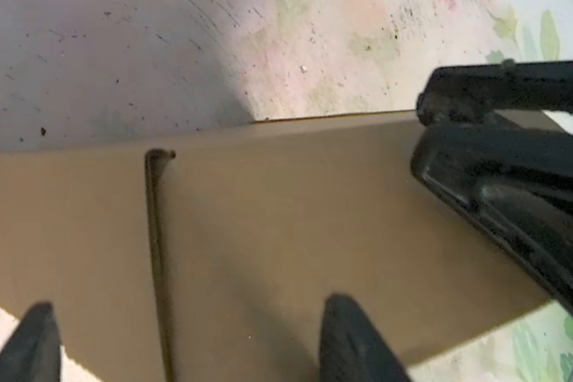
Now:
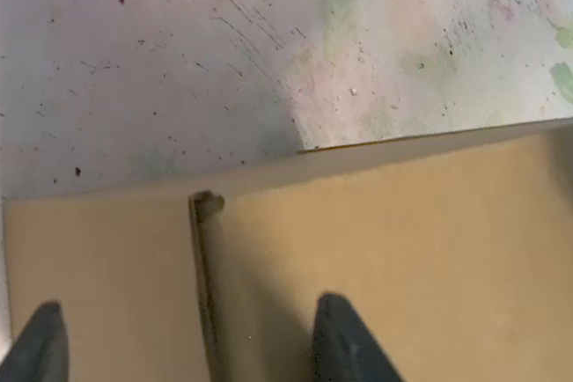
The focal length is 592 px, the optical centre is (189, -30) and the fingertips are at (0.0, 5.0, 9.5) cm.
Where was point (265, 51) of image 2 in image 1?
[223, 28]
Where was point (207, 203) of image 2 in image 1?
[160, 159]
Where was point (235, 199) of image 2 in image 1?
[181, 145]
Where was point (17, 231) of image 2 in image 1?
out of view
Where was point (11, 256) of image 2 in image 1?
out of view
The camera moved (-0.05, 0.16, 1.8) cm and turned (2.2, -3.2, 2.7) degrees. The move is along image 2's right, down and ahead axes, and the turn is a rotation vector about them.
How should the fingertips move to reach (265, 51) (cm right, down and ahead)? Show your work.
Match in image 1: (223, 28)
Lens distortion: small
Corrected for the turn = (223, 28) rotated by (-2.2, 3.2, -2.7) degrees = (260, 49)
Shift in x = 260 - 265 = -5 px, too small to triangulate
Estimated depth: about 30.7 cm
Right of the camera: about 3.9 cm
Down from the camera: about 3.9 cm
Offset = (right, down, depth) - fingertips = (3.9, 3.9, 30.7) - (0.0, 5.0, 9.5) = (3.9, -1.1, 21.2) cm
Is that point where the fingertips would close? no
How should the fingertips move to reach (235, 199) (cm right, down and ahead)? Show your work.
Match in image 1: (181, 145)
Lens distortion: small
Corrected for the turn = (181, 145) rotated by (-2.2, 3.2, -2.7) degrees = (223, 170)
Shift in y = 170 - 199 = -29 px
Pixels from centre = 170 - (-30) = 200 px
Depth = (focal length * move down - pixels from centre * move ahead) / shift = (592 * 0.16 - 200 * 1.8) / (-29) = (94.72 - 360) / (-29) = -265.28 / (-29) = 9.1 cm
Right of the camera: about 0.7 cm
Down from the camera: about 3.3 cm
Offset = (right, down, depth) - fingertips = (0.7, 3.3, 9.1) - (0.0, 5.0, 9.5) = (0.7, -1.7, -0.4) cm
Is that point where the fingertips would close? maybe
